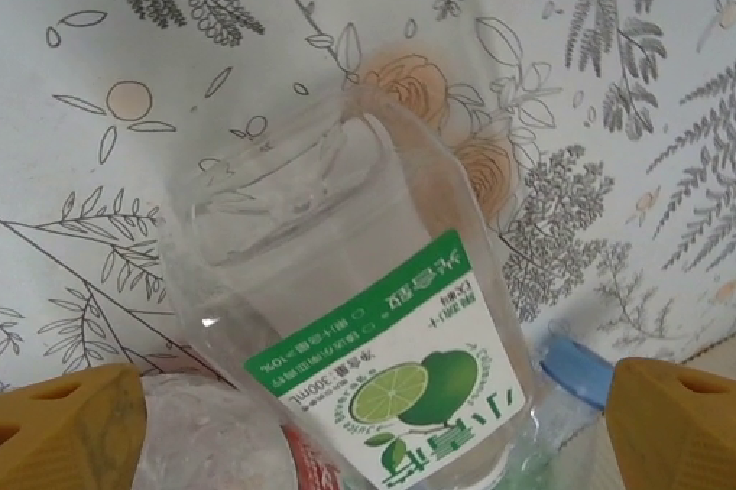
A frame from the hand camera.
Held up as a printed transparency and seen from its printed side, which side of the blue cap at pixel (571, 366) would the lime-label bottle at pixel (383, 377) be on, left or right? left
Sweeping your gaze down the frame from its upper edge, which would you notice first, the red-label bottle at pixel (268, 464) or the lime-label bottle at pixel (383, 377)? the lime-label bottle
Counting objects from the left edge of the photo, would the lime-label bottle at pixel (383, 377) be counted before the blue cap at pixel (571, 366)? yes
